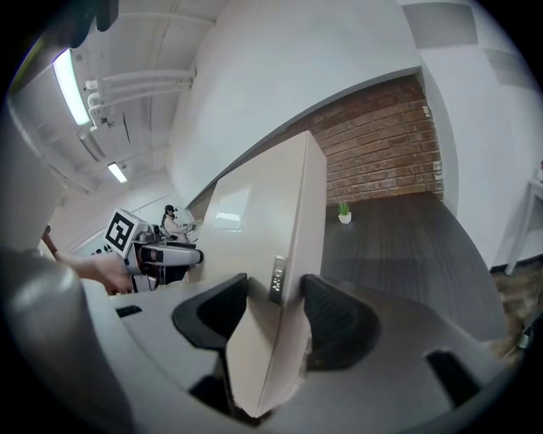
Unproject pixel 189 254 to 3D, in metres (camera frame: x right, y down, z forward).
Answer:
(-0.140, 0.068, 0.180)

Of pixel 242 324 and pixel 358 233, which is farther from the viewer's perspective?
pixel 358 233

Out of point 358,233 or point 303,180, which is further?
point 358,233

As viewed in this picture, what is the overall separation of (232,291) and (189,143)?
246.6cm

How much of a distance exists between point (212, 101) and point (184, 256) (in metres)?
1.62

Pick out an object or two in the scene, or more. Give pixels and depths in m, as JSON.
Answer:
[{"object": "folder", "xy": [272, 246], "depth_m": 0.103}]

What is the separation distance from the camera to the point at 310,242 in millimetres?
104

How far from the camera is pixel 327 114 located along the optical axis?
0.67m

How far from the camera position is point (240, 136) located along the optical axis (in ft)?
3.37

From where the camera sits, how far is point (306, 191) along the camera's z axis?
10.9cm

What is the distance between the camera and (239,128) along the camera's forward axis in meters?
0.99

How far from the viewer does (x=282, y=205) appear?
11.1cm

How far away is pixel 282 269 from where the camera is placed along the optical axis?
91mm

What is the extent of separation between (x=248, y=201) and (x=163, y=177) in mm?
5397

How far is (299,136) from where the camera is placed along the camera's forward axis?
5.15 inches

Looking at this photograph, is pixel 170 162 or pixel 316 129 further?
pixel 170 162

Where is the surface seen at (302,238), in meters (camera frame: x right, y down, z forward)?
(0.022, 0.020, 0.099)
